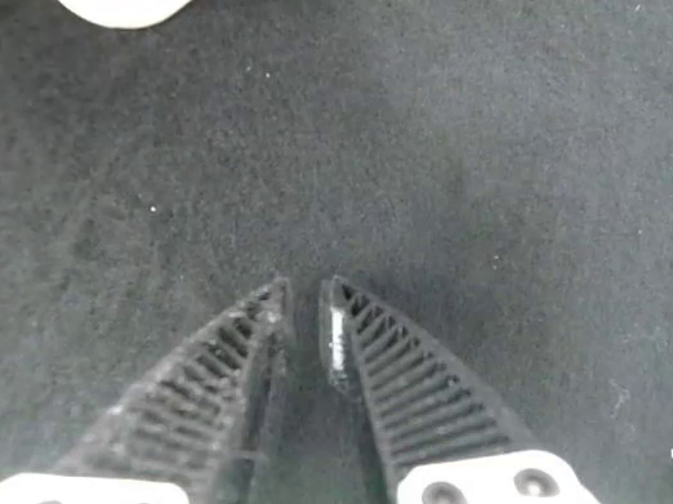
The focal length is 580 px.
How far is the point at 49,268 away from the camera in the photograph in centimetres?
13.5

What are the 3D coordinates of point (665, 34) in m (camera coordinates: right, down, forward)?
(0.121, -0.080, 0.210)

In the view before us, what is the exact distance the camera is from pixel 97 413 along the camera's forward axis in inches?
5.33

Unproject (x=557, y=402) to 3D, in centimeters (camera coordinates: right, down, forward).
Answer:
(6.6, 4.5, 17.8)

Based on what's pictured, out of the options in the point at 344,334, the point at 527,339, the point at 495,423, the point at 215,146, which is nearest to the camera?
the point at 495,423

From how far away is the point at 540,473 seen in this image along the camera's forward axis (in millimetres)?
83

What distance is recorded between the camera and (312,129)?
160 mm

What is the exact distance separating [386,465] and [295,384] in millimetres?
64

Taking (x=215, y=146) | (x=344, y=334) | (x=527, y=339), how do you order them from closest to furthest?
(x=344, y=334) < (x=215, y=146) < (x=527, y=339)

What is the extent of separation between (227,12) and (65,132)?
0.173 ft

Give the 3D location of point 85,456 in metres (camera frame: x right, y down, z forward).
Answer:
(-0.036, 0.029, 0.086)

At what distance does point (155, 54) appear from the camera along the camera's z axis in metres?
0.148

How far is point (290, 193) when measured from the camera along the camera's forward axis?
15.6 centimetres

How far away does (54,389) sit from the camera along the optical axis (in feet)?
0.437

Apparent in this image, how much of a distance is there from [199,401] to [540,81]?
0.494 feet

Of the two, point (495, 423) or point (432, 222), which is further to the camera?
point (432, 222)

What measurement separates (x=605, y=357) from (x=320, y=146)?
11.2 cm

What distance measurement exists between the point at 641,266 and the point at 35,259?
0.180 metres

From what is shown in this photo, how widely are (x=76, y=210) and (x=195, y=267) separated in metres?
0.030

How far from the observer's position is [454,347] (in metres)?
0.168

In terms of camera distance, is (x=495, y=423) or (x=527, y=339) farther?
(x=527, y=339)

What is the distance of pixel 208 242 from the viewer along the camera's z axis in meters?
0.147

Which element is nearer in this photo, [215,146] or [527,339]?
[215,146]
